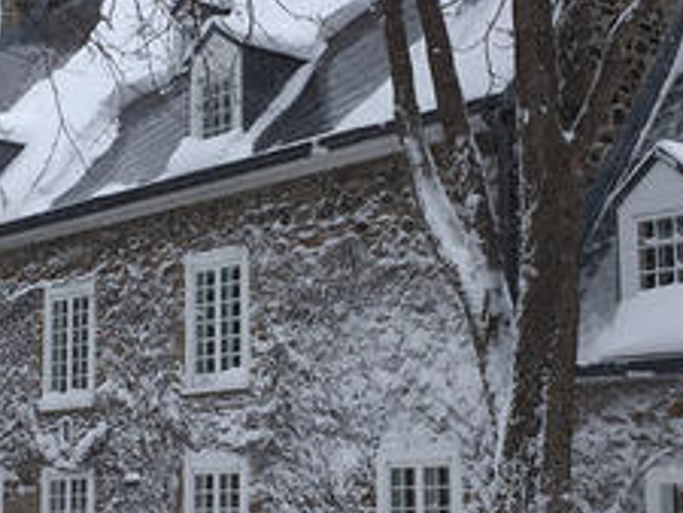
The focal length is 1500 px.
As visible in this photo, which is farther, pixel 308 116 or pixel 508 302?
pixel 308 116

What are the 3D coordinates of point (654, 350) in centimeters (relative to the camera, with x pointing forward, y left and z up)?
(1303, -269, -81)

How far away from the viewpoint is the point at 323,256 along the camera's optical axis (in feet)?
51.2

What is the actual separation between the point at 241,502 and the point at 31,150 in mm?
7190

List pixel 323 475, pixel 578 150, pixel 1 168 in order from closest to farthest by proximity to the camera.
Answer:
pixel 578 150 < pixel 323 475 < pixel 1 168

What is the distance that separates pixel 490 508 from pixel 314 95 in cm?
789

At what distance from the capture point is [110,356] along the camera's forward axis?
18103mm

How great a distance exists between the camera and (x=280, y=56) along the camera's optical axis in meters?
17.2

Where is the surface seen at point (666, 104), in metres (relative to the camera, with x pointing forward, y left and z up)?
(15.07, -3.26, 1.53)

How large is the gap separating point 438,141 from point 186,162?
3.85 m

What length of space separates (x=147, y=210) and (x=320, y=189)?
2.90m

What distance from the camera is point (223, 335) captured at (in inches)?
664

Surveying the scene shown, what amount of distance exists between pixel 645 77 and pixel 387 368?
4227mm

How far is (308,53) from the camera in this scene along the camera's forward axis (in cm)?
1734

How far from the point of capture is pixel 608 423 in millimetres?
13568

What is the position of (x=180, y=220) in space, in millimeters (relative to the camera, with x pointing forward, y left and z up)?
(17423, 1877, 426)

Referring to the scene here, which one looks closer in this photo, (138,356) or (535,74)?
(535,74)

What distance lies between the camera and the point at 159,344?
688 inches

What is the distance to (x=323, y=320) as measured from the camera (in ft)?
51.0

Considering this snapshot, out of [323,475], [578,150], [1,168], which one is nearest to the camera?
[578,150]

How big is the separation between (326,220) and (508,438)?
6415 mm

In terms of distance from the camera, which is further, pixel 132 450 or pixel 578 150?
pixel 132 450

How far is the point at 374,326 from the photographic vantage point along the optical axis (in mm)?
14995
